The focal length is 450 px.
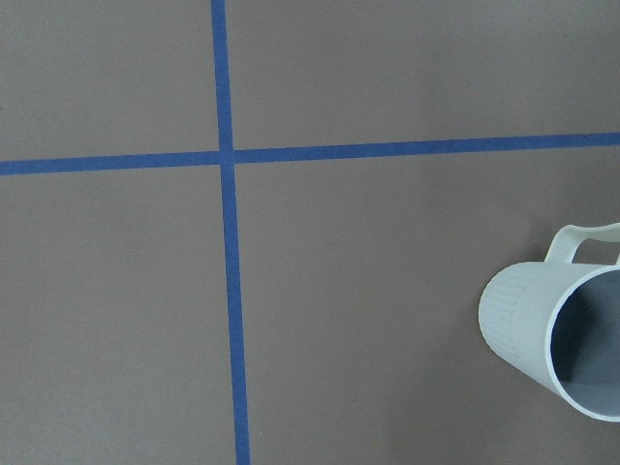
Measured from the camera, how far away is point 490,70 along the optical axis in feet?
1.091

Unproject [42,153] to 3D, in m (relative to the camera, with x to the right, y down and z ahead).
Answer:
(-0.190, -0.058, 0.318)

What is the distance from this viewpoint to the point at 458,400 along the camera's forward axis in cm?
33.0

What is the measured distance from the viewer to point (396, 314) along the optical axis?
0.328 metres

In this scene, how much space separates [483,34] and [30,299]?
0.380 metres

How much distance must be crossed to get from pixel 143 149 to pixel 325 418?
23.3 cm

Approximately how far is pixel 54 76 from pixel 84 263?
0.135 m

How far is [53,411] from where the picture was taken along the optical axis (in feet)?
1.042

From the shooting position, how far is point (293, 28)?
32.6 centimetres

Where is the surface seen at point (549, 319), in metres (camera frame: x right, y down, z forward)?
(0.127, 0.045, 0.239)

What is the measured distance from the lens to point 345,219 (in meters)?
0.327

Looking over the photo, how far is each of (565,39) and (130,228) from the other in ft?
1.144

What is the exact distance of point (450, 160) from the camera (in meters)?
0.331

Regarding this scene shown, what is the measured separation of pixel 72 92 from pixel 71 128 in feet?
0.084

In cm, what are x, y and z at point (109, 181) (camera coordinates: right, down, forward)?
(-14.2, -3.8, 32.0)

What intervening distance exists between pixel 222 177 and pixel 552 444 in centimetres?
31.2

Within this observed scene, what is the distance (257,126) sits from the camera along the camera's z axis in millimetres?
325

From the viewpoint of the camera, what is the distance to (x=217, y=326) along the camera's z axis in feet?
1.059
